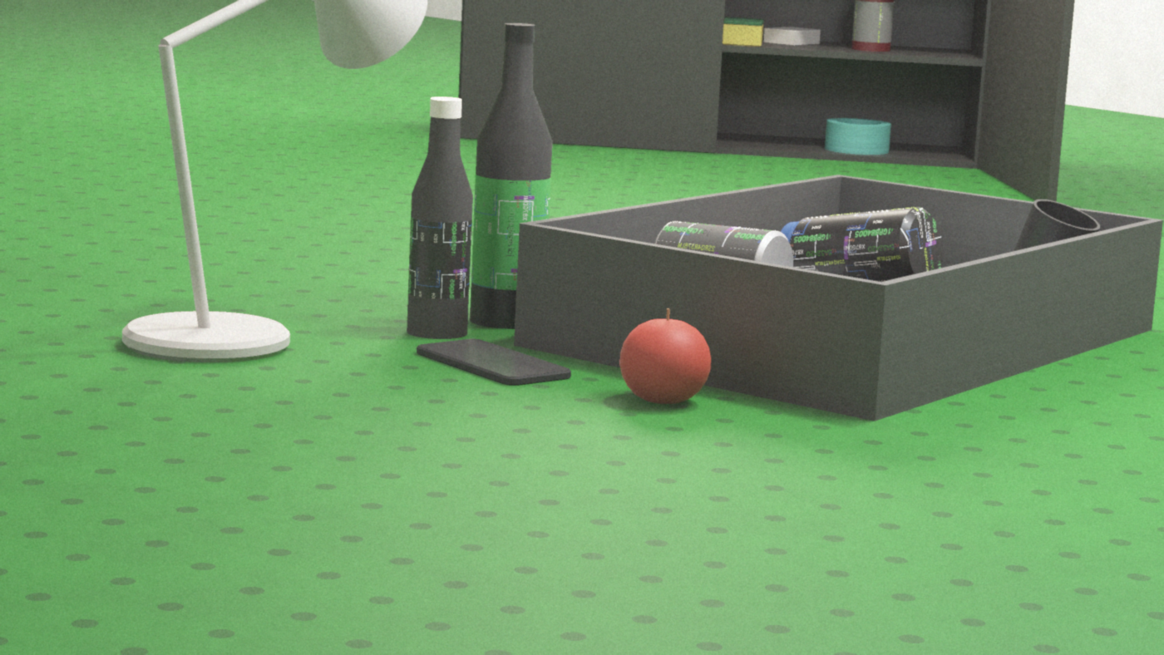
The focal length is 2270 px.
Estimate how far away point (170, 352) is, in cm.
205.5
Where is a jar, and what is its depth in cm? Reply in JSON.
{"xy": [867, 243], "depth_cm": 214.4}
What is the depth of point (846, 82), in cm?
395.8
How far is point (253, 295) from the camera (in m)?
2.380
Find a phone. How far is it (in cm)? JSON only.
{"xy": [494, 361], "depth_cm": 208.5}
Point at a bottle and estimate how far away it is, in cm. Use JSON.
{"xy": [508, 182], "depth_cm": 224.6}
